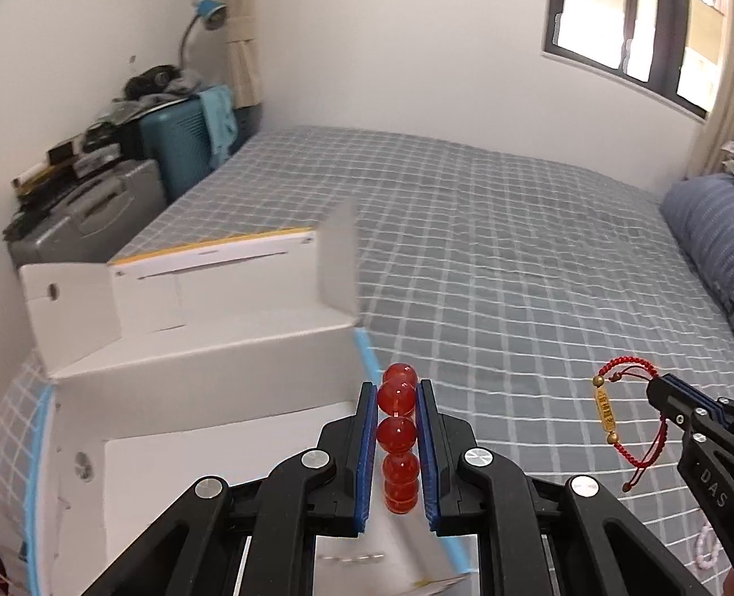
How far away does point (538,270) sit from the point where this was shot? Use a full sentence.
In this image, the depth of point (538,270) is roughly 617 millimetres.
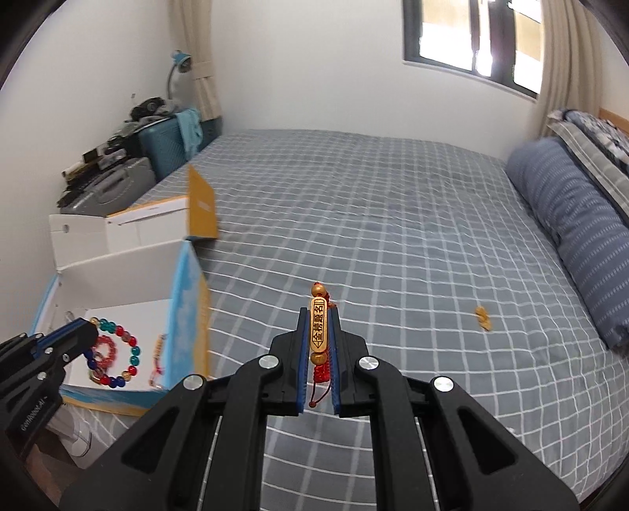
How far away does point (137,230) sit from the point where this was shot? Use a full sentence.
In this image, the depth of point (137,230) is roughly 487 millimetres.
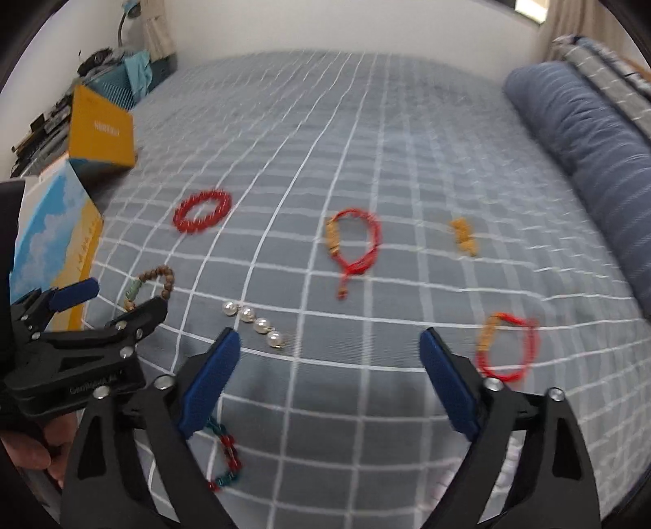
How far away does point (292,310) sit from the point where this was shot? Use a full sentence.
In this image, the depth of point (292,310) is roughly 189 millimetres.
